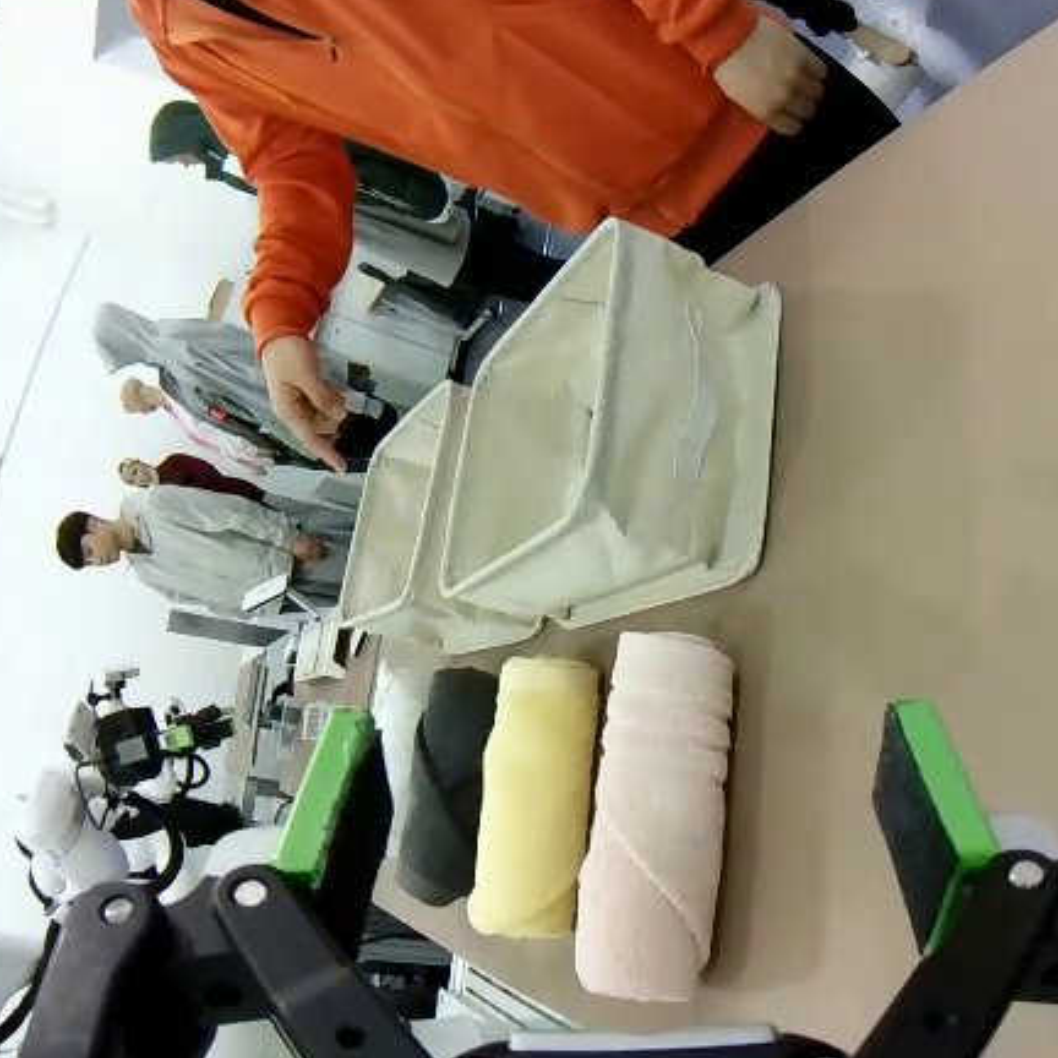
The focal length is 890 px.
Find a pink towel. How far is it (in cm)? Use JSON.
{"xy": [652, 868], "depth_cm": 46.2}
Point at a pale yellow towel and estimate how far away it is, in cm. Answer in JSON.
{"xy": [547, 696], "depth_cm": 63.9}
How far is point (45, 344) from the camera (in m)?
4.455
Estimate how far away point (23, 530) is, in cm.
417.0
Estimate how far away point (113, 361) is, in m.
2.612
